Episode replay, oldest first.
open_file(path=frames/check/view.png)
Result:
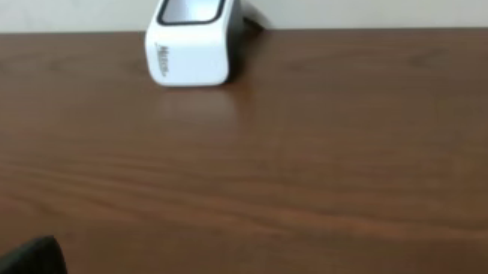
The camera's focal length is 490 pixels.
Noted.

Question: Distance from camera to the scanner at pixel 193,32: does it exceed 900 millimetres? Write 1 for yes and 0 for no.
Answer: 0

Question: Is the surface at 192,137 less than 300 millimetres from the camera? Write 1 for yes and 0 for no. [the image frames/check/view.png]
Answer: 0

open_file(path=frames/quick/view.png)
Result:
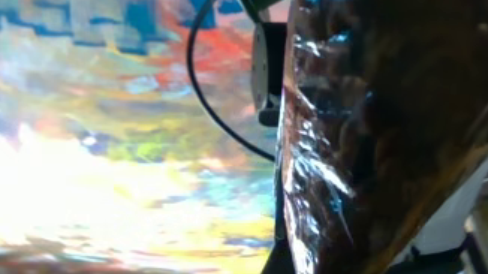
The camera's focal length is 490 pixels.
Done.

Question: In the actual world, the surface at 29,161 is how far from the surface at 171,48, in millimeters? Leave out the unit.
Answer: 547

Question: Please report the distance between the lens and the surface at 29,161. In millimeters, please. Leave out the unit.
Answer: 1348

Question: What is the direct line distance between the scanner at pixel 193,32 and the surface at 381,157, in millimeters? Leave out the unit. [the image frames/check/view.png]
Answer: 224

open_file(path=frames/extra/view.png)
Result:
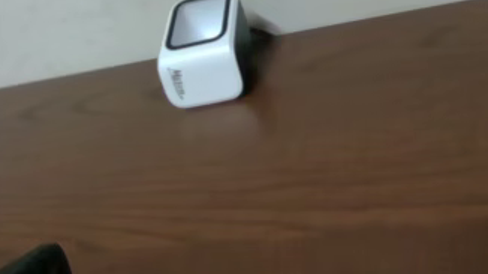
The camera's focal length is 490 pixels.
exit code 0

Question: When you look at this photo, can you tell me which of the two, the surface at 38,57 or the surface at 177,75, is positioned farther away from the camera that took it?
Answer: surface at 38,57

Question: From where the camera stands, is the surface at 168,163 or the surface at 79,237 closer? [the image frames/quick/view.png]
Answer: surface at 168,163

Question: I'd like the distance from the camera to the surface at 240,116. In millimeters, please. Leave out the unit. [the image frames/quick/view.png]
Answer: 1304

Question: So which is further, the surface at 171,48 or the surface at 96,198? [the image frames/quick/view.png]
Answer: surface at 96,198

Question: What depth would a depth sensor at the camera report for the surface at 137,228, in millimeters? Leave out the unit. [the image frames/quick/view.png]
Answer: 1773

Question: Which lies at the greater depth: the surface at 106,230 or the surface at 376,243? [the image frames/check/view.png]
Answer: surface at 106,230

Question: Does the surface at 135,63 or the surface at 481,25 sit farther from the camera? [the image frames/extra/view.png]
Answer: surface at 135,63

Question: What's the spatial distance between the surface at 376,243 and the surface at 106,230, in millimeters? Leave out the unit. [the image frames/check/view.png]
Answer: 186

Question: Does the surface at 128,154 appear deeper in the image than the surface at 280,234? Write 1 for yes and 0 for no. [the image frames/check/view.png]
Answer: 1

